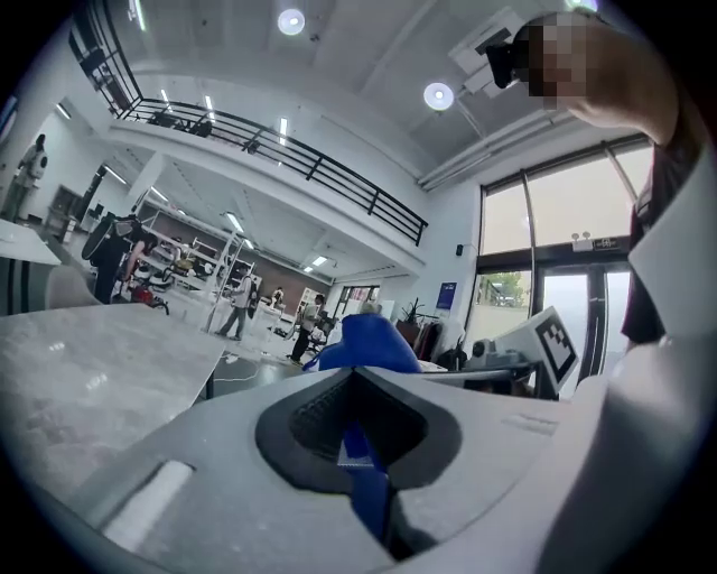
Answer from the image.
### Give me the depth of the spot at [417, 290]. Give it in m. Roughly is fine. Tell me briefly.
Depth: 3.3 meters.

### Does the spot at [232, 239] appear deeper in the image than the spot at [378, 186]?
nope

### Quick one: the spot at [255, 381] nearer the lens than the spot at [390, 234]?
yep

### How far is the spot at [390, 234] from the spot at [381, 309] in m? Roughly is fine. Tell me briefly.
The distance is about 1.6 meters.

